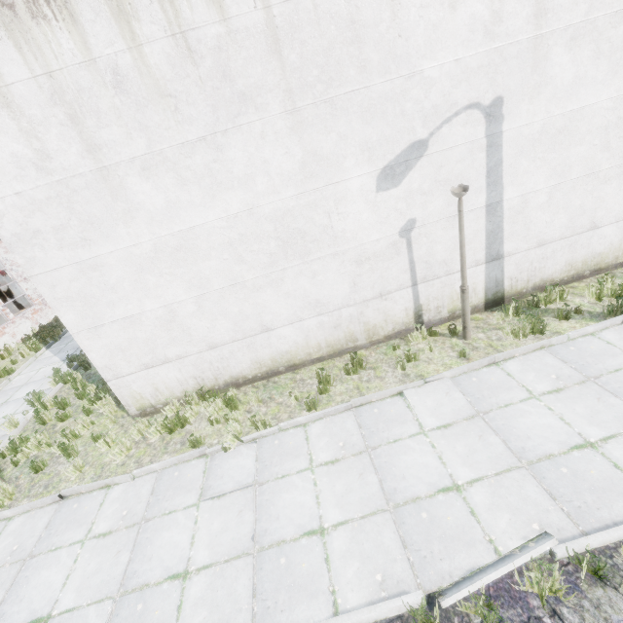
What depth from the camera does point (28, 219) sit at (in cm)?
558

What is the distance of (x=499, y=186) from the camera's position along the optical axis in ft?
21.5

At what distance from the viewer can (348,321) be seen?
24.3ft

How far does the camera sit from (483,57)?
18.1 ft

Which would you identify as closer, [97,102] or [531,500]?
[531,500]

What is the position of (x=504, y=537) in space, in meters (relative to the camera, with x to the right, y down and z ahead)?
(2.34, 2.74, 3.77)

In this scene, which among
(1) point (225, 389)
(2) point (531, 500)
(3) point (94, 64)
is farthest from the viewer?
(1) point (225, 389)

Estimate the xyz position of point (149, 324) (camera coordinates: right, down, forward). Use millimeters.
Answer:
(-3506, 284, 6738)

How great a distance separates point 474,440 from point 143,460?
635cm

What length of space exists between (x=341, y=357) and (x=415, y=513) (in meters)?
3.90

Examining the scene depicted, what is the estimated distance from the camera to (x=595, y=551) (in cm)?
345

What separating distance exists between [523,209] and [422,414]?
16.5 ft

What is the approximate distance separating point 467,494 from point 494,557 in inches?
29.4

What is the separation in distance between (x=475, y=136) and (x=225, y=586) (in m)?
8.48

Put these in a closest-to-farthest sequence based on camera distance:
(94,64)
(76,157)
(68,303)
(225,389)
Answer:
(94,64)
(76,157)
(68,303)
(225,389)

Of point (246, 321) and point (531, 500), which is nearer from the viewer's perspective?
point (531, 500)

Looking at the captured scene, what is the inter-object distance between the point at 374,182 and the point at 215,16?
11.9 ft

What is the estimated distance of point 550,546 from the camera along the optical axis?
349cm

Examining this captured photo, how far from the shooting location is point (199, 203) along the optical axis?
5.87 metres

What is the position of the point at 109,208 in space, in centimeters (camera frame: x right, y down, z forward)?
(-369, -188, 569)

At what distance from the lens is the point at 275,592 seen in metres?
3.90

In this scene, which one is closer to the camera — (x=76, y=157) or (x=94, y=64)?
(x=94, y=64)

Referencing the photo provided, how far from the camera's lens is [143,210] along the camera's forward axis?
5.78m
